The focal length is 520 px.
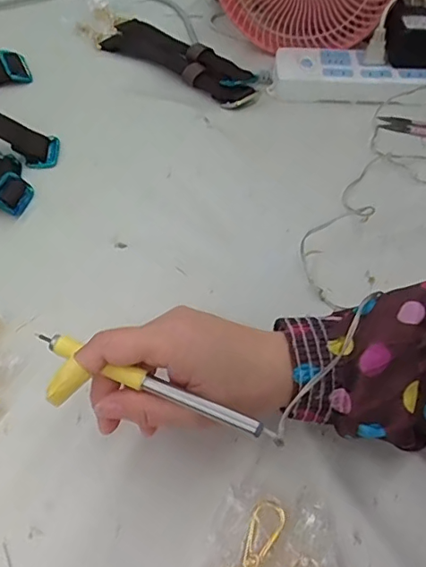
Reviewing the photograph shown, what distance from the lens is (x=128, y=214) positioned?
455mm

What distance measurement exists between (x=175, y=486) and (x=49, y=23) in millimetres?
637

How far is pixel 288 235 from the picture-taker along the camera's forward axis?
1.490 feet

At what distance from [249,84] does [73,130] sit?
20.6cm

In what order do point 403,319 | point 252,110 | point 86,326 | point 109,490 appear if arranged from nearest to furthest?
1. point 403,319
2. point 109,490
3. point 86,326
4. point 252,110

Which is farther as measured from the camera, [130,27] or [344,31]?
[130,27]

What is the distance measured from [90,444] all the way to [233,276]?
0.550 feet

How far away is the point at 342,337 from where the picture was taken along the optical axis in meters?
0.303

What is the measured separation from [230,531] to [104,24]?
63.5 centimetres

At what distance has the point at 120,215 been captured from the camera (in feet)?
1.490

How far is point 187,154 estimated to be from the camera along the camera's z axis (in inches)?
20.34

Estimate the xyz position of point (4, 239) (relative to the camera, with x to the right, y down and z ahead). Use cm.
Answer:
(-18.0, -3.9, 44.6)

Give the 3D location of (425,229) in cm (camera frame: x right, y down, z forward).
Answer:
(18.5, -4.8, 44.9)

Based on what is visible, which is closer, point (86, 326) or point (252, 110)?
point (86, 326)

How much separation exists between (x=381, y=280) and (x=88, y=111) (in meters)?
0.362

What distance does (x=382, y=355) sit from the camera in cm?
28.1

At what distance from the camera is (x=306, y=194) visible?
474mm

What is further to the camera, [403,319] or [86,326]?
[86,326]

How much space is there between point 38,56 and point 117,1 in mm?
198

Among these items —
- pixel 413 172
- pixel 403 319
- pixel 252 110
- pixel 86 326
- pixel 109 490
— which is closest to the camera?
pixel 403 319

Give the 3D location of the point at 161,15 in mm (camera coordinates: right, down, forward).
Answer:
(-74, -384, 718)

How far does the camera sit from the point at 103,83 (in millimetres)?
601

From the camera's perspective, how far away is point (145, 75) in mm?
604
